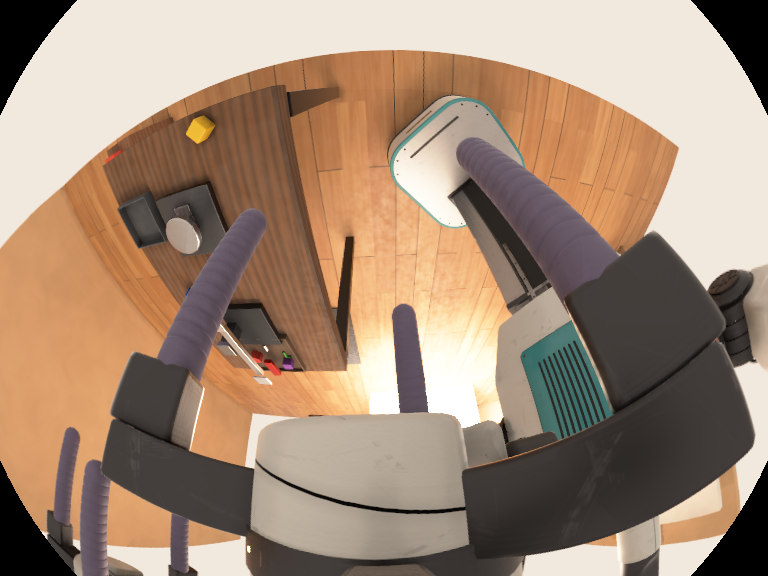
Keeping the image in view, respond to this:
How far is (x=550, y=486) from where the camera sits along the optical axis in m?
0.02

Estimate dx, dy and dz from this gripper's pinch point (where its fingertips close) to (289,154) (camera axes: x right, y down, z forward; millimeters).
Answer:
(-157, -199, 237)

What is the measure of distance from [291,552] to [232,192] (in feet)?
1.71

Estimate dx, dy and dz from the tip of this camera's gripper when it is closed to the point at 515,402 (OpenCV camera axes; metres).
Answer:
(0.191, 0.192, 0.161)

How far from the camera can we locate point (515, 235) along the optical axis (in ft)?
2.14

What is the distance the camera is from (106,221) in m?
1.08

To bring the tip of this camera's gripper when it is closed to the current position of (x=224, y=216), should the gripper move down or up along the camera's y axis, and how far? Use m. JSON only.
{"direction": "up", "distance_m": 0.116}

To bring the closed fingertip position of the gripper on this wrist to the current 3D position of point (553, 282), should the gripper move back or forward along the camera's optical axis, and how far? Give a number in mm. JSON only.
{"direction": "back", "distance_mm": 92}

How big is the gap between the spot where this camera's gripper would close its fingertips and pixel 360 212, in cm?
125.4

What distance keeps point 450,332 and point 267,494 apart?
2.28 m

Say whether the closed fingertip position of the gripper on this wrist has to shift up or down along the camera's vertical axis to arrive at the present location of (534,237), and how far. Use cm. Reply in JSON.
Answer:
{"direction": "down", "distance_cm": 1.9}

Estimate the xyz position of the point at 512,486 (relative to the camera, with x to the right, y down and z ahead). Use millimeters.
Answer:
(19, 29, 26)

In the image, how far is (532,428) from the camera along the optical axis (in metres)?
0.26

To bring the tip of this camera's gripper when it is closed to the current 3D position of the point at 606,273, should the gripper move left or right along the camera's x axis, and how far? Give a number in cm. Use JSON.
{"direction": "right", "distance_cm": 4.5}

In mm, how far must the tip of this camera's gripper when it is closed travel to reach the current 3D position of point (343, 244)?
1376

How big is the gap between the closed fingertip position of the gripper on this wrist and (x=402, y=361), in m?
0.08

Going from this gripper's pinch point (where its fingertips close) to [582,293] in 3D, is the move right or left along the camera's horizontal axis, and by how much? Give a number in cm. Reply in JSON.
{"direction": "right", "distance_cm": 4.1}

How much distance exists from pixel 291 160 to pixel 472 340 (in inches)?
90.93

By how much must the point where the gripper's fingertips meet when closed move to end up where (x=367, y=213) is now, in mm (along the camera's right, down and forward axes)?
(-84, -373, 1196)

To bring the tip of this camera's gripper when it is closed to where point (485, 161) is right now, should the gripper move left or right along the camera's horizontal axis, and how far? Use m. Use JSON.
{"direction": "right", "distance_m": 0.041}
